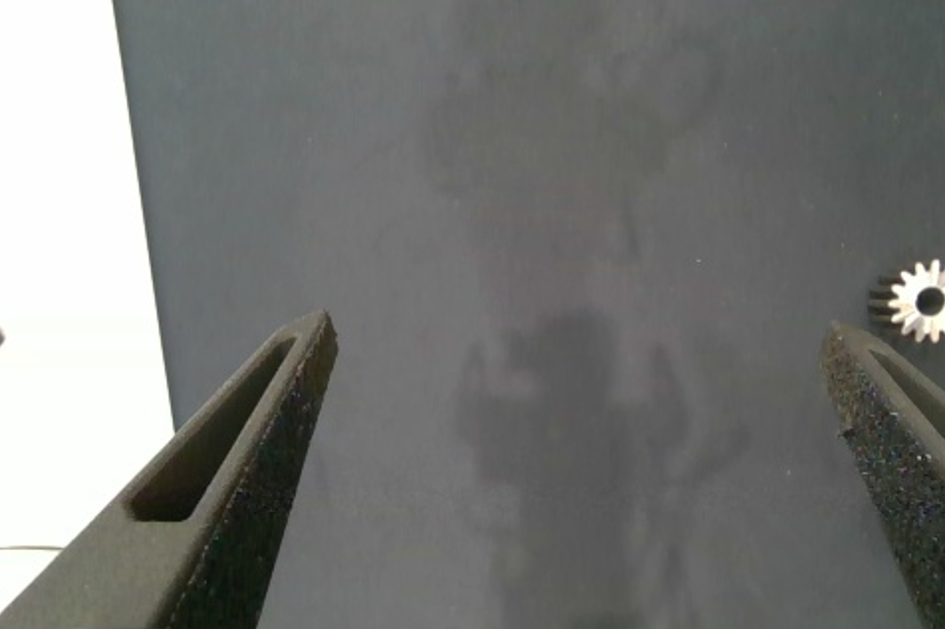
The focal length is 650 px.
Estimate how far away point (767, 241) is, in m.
0.361
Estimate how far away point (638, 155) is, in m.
0.361
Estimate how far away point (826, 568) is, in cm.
37.7
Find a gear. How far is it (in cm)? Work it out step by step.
Pixel: (918, 300)
Edge pixels: (907, 269), (938, 340)
Size in the image = √((938 − 907)² + (340 − 269)²) = 77 px
Physical size ≈ 4.1 cm
Depth = focal length × physical size / size in the image = 650 × 4.1 / 77 = 34.6 cm
